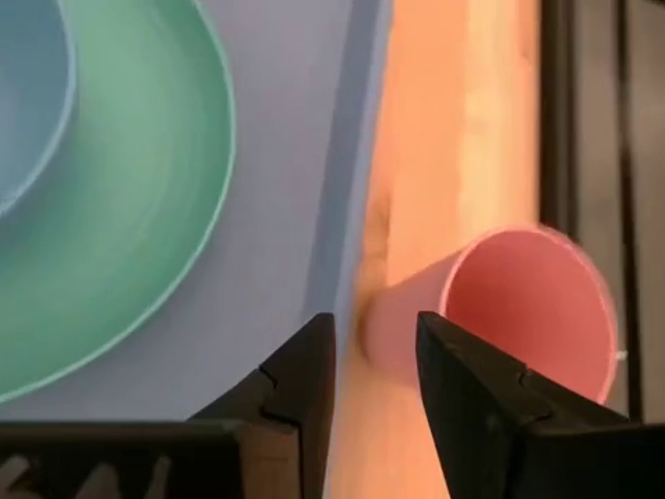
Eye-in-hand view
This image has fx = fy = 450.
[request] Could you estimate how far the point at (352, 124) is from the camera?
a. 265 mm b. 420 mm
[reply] a. 265 mm
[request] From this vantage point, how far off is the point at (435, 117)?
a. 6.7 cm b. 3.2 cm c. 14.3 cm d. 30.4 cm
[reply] d. 30.4 cm
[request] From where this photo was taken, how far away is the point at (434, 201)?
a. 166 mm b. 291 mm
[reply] b. 291 mm
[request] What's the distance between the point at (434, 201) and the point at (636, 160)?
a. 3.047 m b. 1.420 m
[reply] b. 1.420 m
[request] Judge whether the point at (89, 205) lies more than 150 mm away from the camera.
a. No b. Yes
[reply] b. Yes
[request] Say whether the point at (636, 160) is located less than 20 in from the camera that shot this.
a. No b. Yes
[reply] a. No
